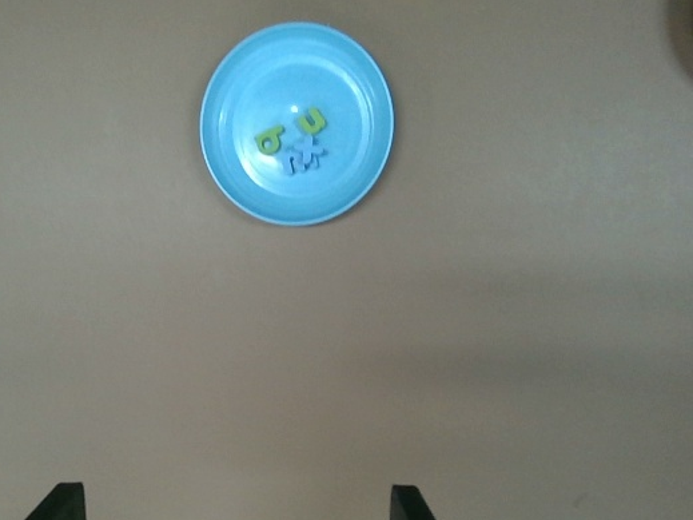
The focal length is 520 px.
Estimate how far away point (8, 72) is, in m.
0.571
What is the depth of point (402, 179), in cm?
55.3
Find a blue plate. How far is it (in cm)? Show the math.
Location: (297, 111)
Edge pixels: (297, 23), (297, 225)
Apparent size = 225 - 23 = 202 px
Actual size ≈ 20.0 cm
Distance = focal length · actual size / apparent size = 520 · 20.0 / 202 = 51.5 cm
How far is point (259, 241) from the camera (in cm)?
57.7
